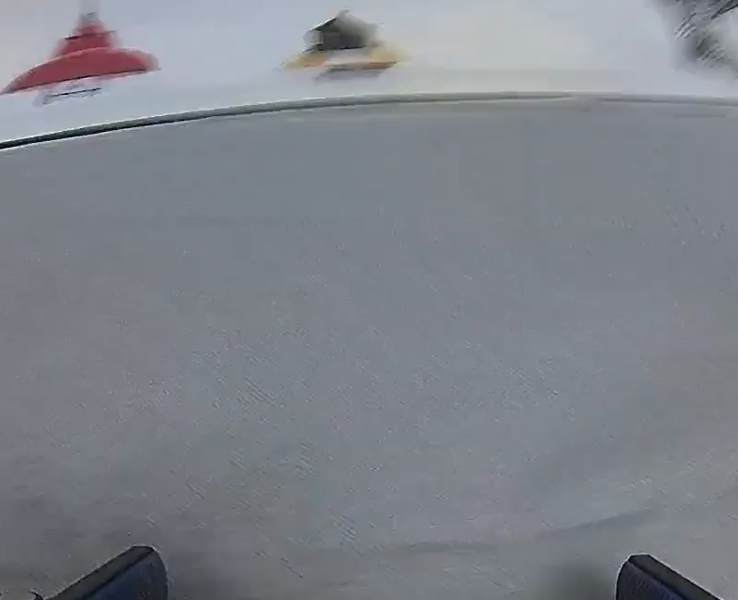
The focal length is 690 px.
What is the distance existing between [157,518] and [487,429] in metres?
0.090

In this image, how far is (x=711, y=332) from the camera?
0.691 feet

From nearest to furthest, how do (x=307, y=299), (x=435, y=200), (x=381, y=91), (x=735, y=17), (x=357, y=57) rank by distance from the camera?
(x=307, y=299) < (x=435, y=200) < (x=381, y=91) < (x=357, y=57) < (x=735, y=17)

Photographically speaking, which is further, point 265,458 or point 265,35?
point 265,35

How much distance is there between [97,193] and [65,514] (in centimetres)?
14.1

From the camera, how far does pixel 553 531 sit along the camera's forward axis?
16.0 centimetres

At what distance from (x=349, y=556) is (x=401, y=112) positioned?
0.670ft

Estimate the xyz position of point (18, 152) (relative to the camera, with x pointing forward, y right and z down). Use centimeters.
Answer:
(28.5, -16.0, -7.2)

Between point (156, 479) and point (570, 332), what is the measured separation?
129 mm

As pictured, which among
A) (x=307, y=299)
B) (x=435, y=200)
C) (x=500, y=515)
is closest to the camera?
(x=500, y=515)

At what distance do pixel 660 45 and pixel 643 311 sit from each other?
235 millimetres

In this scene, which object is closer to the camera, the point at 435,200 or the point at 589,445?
the point at 589,445

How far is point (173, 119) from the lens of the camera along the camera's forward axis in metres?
0.301

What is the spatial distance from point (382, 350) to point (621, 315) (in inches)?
3.12

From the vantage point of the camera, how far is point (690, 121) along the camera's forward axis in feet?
1.034

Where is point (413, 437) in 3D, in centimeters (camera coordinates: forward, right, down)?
(18.0, 1.2, 3.6)

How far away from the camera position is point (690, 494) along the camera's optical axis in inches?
6.57

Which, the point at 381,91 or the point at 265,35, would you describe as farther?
the point at 265,35

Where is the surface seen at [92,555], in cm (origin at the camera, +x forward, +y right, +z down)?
(15.3, -6.9, 6.1)

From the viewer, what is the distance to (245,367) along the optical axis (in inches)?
7.72

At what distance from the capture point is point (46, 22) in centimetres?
33.8

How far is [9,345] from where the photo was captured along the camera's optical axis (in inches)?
7.91

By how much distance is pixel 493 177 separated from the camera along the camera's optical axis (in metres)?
0.266
